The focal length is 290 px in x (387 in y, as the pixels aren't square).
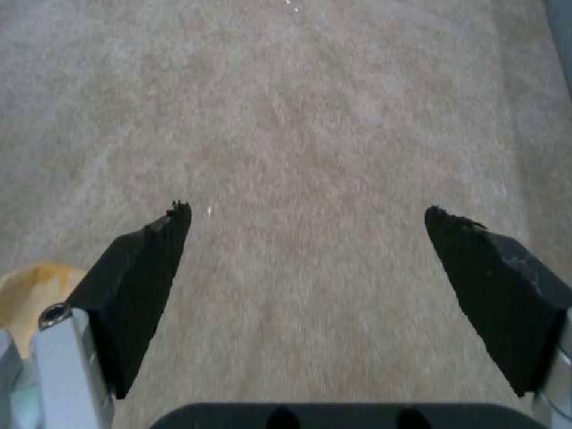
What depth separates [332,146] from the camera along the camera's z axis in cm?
41.4

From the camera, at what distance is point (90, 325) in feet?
0.230

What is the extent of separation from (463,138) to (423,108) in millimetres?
70

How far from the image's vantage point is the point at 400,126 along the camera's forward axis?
0.451 m

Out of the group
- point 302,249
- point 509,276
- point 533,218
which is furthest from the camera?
point 533,218

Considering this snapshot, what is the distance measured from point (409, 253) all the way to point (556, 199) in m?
0.253

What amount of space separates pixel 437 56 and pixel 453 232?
1.836ft

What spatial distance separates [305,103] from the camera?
0.450 metres

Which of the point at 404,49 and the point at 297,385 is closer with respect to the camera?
the point at 297,385

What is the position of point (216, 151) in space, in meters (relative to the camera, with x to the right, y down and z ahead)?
(-0.093, -0.065, 0.387)

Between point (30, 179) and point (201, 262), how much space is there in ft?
0.718

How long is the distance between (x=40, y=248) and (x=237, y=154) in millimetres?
227

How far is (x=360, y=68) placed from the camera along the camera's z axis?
0.511m

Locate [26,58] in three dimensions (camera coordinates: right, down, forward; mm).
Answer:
(-386, -177, 429)

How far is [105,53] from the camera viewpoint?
45.4 cm

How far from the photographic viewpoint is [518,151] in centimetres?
45.5

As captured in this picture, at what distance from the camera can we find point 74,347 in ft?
0.207

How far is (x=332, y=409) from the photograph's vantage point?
1.93 inches

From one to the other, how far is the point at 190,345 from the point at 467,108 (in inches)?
19.93

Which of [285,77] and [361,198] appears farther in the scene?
[285,77]

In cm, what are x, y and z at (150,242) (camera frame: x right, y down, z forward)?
(-4.4, 0.6, 9.3)

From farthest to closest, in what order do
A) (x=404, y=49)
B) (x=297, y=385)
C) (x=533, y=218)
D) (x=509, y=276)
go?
1. (x=404, y=49)
2. (x=533, y=218)
3. (x=297, y=385)
4. (x=509, y=276)

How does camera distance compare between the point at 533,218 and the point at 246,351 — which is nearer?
the point at 246,351
